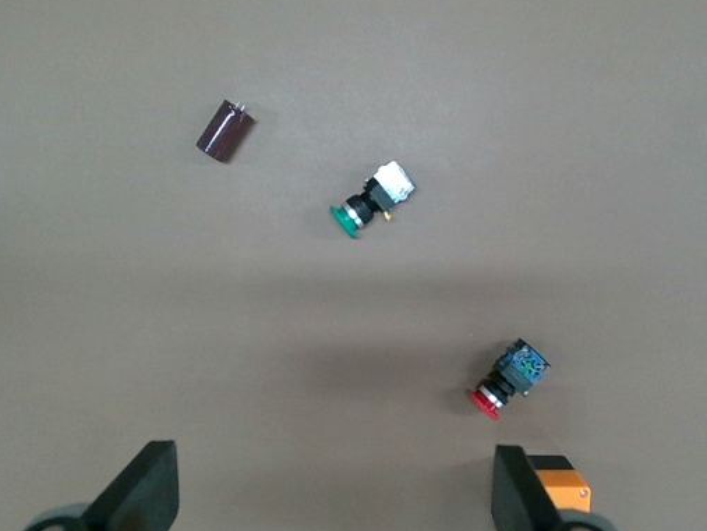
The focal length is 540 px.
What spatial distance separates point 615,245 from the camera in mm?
525

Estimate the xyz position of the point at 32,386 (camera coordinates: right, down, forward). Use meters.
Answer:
(-0.327, 0.124, 0.562)

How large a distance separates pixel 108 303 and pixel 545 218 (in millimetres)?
443

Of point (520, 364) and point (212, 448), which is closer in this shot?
point (520, 364)

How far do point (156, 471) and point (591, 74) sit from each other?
0.516 m

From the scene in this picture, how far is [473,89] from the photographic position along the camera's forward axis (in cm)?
50.9

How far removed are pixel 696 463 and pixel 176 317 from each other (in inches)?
22.12

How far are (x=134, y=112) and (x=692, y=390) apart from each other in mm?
626

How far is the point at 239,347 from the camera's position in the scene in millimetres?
550

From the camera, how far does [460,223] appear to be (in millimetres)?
526

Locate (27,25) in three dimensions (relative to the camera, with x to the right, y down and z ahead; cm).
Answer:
(-30.7, -22.6, 51.5)

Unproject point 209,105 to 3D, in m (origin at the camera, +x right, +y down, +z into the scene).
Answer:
(-0.137, -0.154, 0.519)

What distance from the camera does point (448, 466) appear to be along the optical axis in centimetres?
56.1

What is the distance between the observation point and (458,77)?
19.99 inches

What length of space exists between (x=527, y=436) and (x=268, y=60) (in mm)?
457

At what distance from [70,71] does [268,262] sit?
0.260 m

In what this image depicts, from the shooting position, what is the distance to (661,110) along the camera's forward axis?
50.6cm

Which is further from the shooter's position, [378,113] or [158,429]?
[158,429]

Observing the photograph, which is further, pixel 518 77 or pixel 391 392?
pixel 391 392

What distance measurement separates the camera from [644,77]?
502 mm

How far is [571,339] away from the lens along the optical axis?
0.539 m
